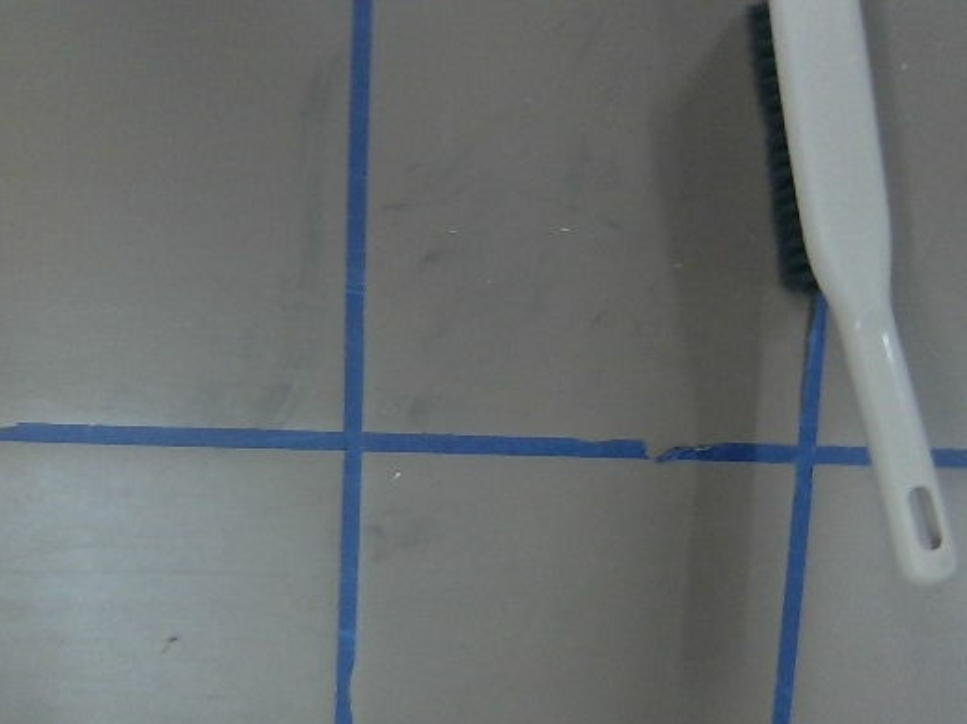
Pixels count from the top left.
**Along the viewing direction, how far away is the brush handle at column 900, row 456? I need it in cm.**
37.7

**Along its longest axis, how long is the brush handle at column 900, row 456? I need it in cm.**
12.3

